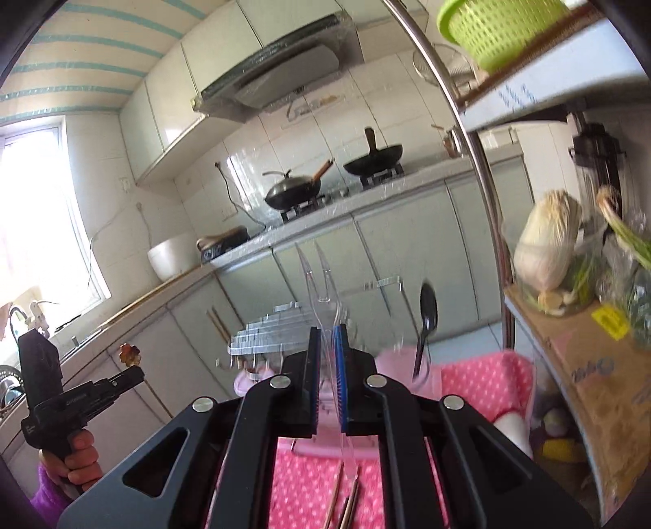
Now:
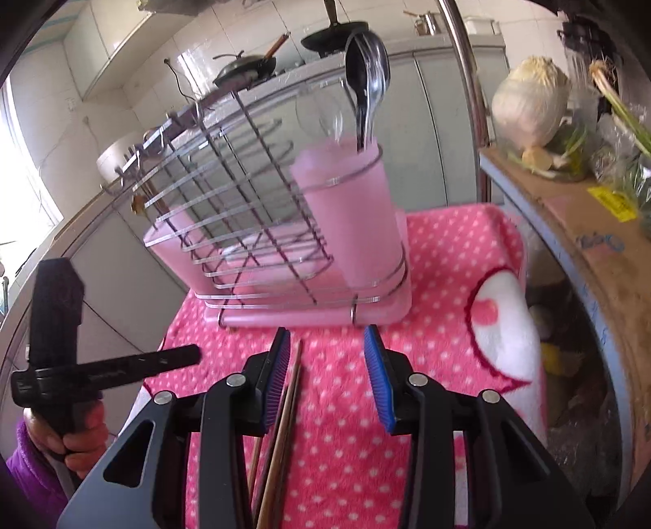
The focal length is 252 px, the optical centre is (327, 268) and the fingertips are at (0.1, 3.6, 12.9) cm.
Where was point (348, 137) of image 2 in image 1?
[406, 348]
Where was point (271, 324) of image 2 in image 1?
[334, 455]
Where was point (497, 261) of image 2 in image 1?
[506, 404]
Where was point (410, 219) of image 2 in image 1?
[444, 372]
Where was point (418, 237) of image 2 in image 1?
[449, 387]
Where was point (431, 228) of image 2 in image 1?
[460, 379]
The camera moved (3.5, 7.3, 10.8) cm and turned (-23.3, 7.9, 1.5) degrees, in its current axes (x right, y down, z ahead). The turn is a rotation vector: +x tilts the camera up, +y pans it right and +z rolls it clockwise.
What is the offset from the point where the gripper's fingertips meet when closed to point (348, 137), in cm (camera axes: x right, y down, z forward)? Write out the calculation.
Same point in image 1: (406, 348)
Lens distortion: too large to triangulate
Depth ≈ 16.2 cm
Right of the camera ≈ 1.5 cm
Down from the camera ≈ -9.4 cm
From the fingertips = (right, down, depth) - fingertips = (1.5, -9.4, 16.2) - (0.1, 3.6, 12.9) = (1.4, -13.0, 3.3) cm
Between the fingers? no
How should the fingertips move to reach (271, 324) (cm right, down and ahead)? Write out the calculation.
Same point in image 1: (334, 455)
Lens distortion: too large to triangulate
Depth ≈ 26.5 cm
Right of the camera ≈ -6.0 cm
Down from the camera ≈ 6.0 cm
From the fingertips = (right, down, depth) - fingertips = (-6.0, 6.0, 26.5) - (0.1, 3.6, 12.9) = (-6.1, 2.4, 13.6) cm
Between the fingers? no
